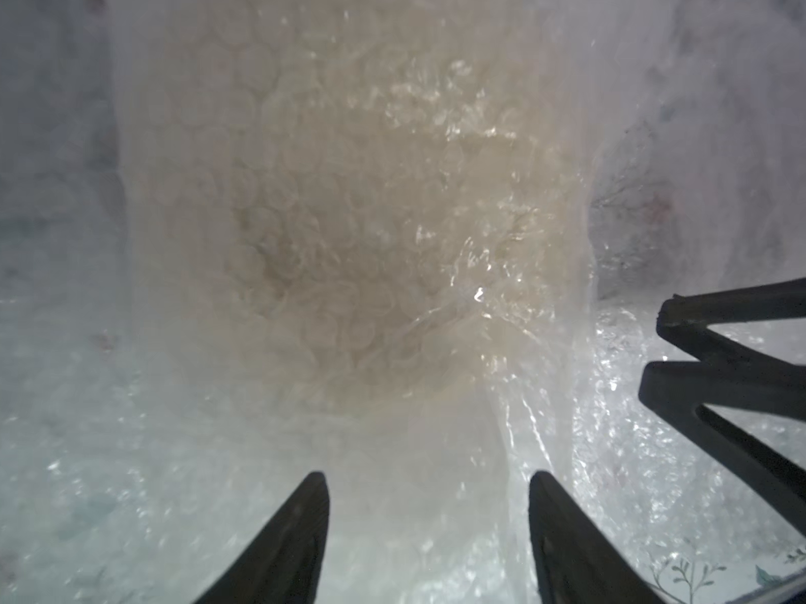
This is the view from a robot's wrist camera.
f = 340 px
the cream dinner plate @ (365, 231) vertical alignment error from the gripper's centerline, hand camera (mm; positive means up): +53
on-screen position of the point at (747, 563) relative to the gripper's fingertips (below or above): below
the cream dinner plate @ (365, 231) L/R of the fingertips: left
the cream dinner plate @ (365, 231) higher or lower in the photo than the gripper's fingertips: higher
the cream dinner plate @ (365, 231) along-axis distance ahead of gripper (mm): 55
